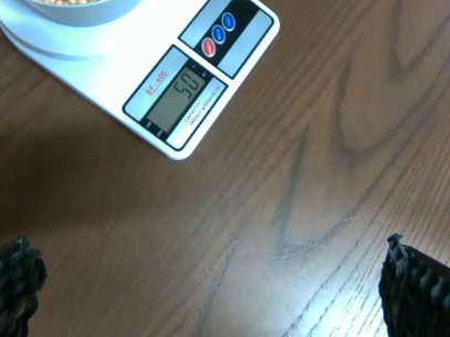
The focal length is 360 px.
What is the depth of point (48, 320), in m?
0.25
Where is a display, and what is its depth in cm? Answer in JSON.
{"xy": [186, 87], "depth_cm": 28.2}
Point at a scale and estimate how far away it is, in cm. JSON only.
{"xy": [159, 65], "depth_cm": 28.0}
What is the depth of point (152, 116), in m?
0.27
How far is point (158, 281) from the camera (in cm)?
26.5
